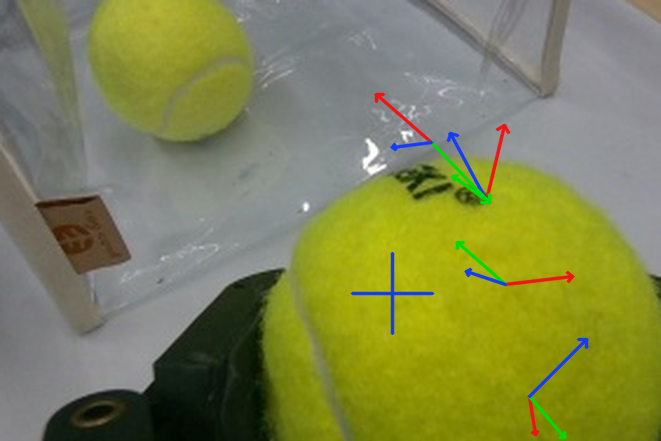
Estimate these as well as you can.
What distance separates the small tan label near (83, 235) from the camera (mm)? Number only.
167

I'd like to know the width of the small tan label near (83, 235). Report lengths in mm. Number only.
19

